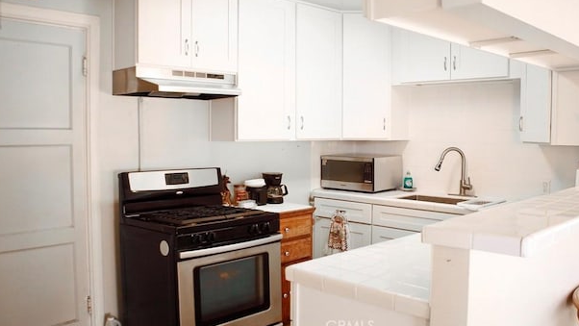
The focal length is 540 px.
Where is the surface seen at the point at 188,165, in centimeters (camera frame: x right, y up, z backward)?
(-69, -2, -371)

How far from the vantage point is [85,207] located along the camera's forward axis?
3.25 meters

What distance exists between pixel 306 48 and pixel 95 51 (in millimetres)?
1561

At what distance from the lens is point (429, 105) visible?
14.8ft

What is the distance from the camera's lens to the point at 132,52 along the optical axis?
10.2 ft

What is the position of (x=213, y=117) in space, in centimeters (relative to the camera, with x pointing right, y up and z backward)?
(-54, 32, -380)

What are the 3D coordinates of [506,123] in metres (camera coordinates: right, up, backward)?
(1.65, 0.30, -4.08)

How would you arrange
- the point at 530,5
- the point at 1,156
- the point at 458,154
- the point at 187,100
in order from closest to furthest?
the point at 530,5, the point at 1,156, the point at 187,100, the point at 458,154

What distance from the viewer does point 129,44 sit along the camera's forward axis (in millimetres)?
3146

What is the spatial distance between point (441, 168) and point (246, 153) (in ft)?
5.39

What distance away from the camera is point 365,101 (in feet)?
14.4

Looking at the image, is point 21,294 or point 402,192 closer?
point 21,294

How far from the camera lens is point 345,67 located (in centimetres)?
433

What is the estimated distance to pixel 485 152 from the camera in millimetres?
4207

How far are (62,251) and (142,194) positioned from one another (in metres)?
0.57

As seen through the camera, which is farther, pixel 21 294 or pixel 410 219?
pixel 410 219

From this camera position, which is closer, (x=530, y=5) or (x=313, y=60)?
(x=530, y=5)

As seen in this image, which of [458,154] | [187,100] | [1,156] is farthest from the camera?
[458,154]

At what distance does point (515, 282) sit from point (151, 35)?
7.86ft

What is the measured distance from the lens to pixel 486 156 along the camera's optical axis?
13.8ft

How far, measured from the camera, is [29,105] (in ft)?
9.92

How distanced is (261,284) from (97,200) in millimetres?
1123

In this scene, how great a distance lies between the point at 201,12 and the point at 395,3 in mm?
2367
